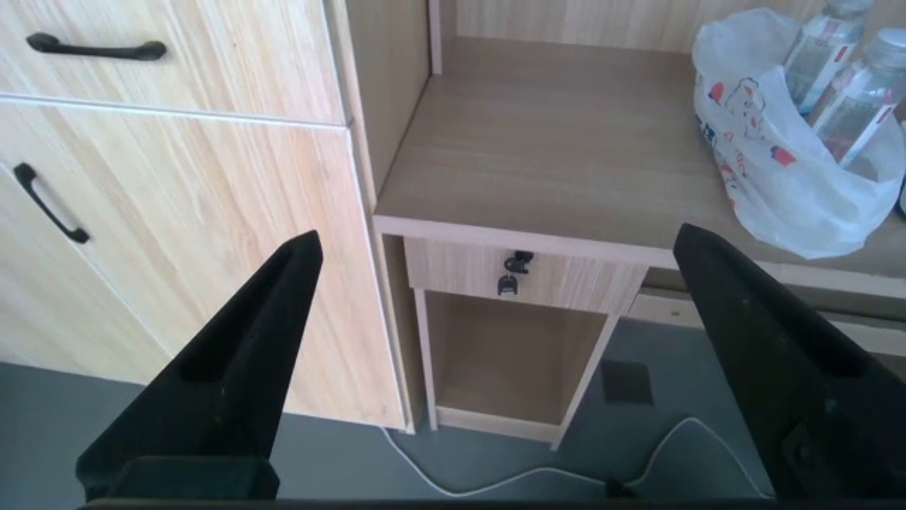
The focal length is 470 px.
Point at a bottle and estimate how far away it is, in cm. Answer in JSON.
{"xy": [864, 94], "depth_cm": 40.4}
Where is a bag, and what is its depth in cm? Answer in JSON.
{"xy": [810, 206], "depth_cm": 43.0}
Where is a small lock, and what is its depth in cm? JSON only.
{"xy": [507, 284], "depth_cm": 54.5}
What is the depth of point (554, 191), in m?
0.54
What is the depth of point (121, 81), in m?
0.44
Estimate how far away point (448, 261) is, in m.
0.56
